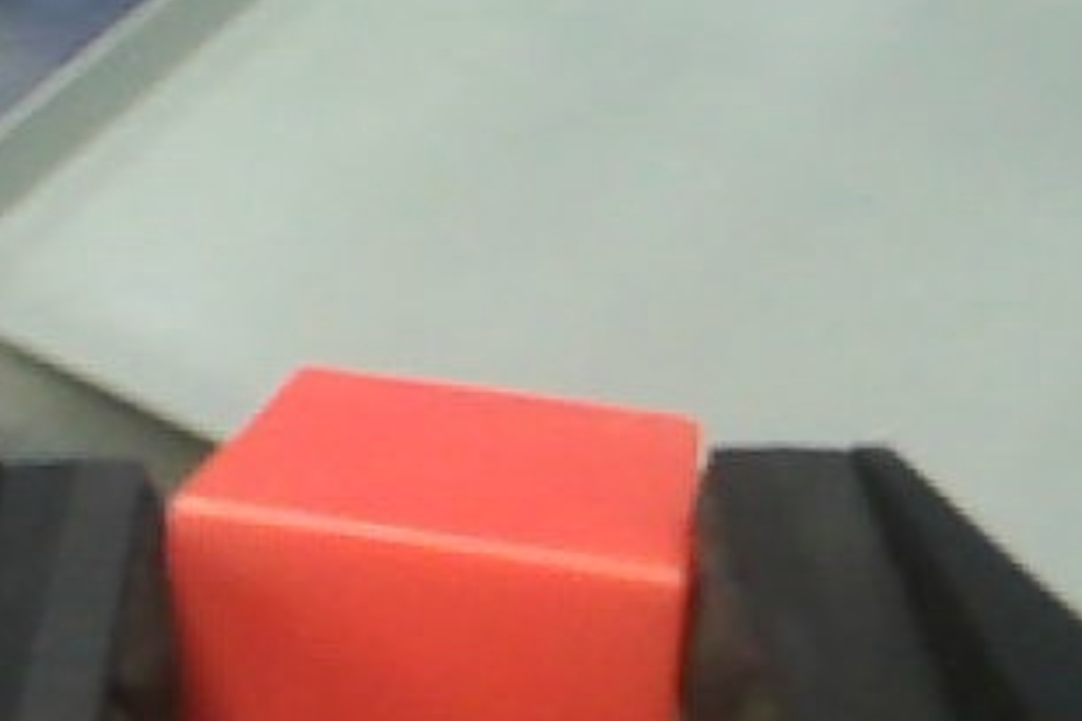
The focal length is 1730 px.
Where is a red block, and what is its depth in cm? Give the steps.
Pixel: (428, 579)
Endpoints: (180, 676), (672, 718)
Apparent size = sqrt((672 - 180)^2 + (718 - 676)^2) = 494 px
True size: about 3.0 cm
Depth = focal length * true size / apparent size = 1730 * 3.0 / 494 = 10.5 cm
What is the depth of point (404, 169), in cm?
41.7
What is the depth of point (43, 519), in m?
0.105
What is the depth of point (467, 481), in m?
0.114
